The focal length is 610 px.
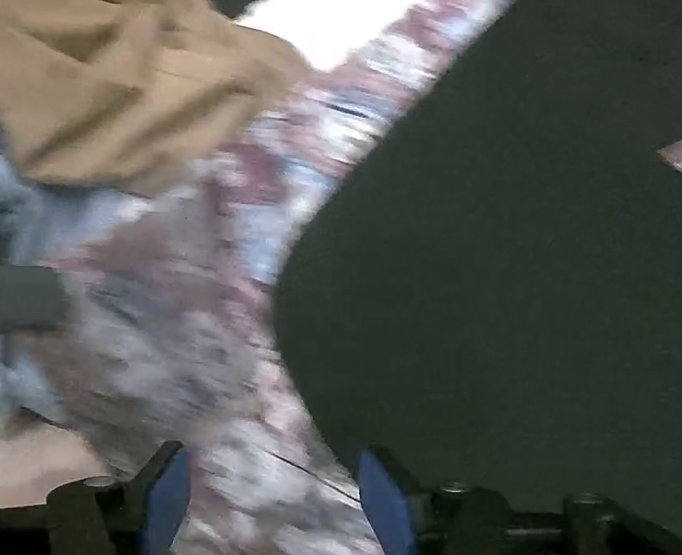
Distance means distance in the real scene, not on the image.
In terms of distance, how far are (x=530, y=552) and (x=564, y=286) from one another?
0.182 meters

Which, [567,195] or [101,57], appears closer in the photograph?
[567,195]

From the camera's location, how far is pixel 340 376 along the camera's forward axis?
0.854ft

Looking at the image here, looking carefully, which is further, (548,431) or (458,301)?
(458,301)

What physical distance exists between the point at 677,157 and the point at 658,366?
10.5 cm

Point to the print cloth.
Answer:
[210, 332]

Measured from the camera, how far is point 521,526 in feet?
0.263

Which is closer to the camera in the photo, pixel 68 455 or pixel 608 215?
pixel 608 215

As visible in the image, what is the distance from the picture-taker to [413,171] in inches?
11.56

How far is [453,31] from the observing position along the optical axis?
331mm

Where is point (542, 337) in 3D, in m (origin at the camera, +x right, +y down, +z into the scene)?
(0.083, 0.024, 0.238)

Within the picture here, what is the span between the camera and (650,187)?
250mm

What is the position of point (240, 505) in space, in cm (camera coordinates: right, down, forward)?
(-4.3, 9.8, 24.6)

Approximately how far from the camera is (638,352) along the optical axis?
0.221 metres

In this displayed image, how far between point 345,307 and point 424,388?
54mm

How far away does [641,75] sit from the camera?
280 millimetres

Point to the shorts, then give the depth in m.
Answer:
(577, 265), 0.245 m

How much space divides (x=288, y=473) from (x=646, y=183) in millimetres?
207

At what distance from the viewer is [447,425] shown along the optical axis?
0.772ft
